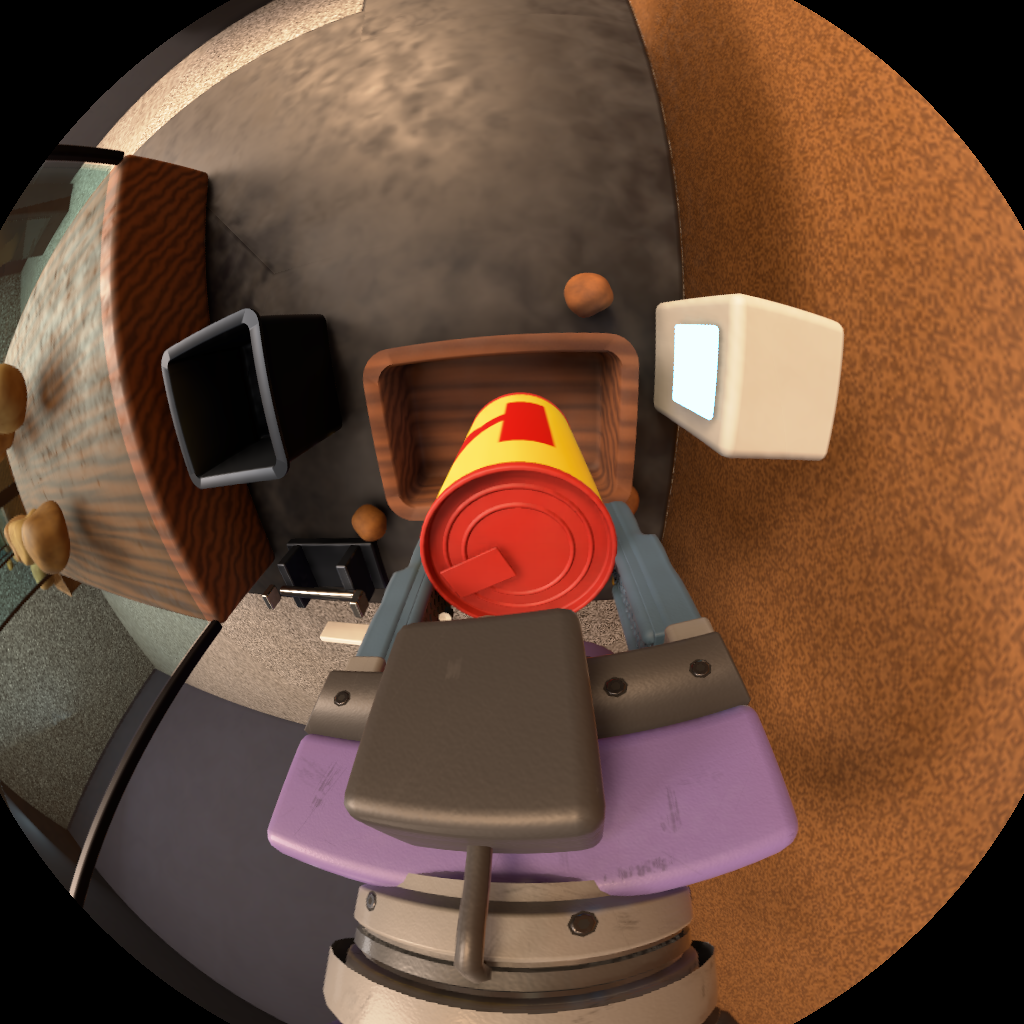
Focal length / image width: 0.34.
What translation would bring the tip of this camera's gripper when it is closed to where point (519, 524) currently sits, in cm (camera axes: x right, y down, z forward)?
(-0.4, -1.0, -4.2)

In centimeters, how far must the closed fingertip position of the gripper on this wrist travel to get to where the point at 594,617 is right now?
178.2

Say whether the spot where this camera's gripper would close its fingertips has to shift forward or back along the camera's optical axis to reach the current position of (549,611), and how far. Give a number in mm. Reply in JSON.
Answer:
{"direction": "back", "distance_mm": 103}

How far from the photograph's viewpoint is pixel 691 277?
94.3 cm

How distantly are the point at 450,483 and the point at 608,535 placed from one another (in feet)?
0.18

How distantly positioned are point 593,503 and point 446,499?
4.7cm

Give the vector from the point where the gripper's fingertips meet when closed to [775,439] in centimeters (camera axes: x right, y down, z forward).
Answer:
(18.8, -6.7, 4.8)

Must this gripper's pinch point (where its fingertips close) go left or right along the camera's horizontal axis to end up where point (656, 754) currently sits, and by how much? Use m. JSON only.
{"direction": "right", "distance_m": 0.018}

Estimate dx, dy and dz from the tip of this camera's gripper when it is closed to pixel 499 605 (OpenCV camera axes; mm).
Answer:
(-11, 22, -25)

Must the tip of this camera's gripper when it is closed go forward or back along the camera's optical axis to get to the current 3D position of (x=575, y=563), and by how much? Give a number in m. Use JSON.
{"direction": "back", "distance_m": 0.035}

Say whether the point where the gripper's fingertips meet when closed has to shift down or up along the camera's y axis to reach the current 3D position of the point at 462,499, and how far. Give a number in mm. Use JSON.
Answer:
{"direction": "up", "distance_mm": 18}

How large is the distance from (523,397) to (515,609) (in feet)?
0.40

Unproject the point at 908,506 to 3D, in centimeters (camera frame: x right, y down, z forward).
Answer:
(63.5, -0.9, 30.3)

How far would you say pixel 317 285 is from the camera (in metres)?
0.29

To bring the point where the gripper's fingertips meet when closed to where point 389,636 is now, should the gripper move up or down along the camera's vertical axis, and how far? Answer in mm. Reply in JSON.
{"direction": "down", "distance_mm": 24}

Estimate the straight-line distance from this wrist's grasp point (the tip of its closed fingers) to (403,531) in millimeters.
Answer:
321

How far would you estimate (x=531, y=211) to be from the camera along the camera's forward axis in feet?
0.85

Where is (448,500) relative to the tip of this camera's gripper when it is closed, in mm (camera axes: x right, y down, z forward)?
(-27, -18, -46)

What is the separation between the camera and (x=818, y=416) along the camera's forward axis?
193mm

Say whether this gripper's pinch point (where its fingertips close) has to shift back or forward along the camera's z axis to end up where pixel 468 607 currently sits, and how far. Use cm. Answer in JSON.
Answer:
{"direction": "back", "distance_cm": 2.5}
